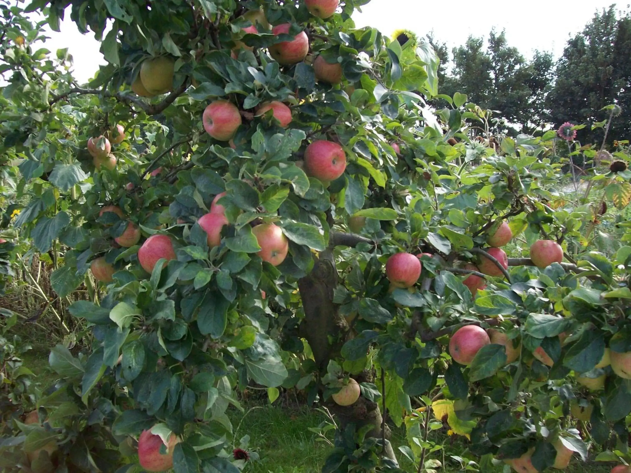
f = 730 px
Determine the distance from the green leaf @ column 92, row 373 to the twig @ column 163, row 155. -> About 0.62 metres
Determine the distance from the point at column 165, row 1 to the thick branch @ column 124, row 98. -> About 0.46 metres
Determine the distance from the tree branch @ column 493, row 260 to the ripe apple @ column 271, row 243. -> About 0.54 metres
